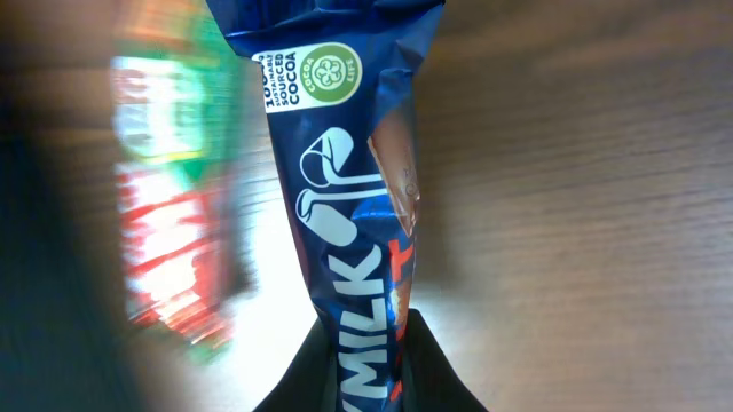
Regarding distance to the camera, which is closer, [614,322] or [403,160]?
[403,160]

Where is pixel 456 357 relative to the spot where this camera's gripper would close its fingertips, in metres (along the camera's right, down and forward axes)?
(0.036, 0.024, 0.048)

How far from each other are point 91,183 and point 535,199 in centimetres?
15.9

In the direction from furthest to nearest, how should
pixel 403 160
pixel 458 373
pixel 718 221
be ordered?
pixel 458 373, pixel 718 221, pixel 403 160

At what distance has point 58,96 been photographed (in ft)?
0.42

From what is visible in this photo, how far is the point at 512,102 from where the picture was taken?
0.11 meters

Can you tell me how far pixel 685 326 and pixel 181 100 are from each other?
0.581 ft

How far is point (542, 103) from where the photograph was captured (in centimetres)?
10.9

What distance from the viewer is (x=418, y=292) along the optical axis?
0.14 meters

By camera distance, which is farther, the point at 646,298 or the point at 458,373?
the point at 458,373

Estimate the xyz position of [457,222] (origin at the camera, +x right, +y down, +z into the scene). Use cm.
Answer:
(3.2, 0.6, 12.5)

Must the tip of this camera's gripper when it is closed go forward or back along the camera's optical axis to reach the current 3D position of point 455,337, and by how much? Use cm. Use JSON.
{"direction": "forward", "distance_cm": 4.5}

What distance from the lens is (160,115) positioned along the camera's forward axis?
3.94 inches

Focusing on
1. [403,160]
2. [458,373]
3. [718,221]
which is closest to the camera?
[403,160]

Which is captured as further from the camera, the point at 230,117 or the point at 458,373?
the point at 458,373

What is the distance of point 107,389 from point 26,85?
0.13 meters

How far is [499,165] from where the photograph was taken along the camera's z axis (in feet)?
0.38

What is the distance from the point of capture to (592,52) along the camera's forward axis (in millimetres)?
103

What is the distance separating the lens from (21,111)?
13.2cm

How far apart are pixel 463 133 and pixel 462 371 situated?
0.09 metres

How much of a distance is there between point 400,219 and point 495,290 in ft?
0.28

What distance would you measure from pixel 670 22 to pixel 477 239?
7.9 cm

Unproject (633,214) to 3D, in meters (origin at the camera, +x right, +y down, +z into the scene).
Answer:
(0.085, 0.003, 0.116)

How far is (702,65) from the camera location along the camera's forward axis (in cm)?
10.0

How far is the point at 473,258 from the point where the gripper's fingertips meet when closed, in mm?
53

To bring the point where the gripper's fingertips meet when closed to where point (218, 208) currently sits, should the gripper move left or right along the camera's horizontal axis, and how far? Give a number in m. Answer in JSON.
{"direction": "left", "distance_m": 0.049}

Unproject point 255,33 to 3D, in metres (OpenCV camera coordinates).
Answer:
(-0.016, -0.026, 0.056)
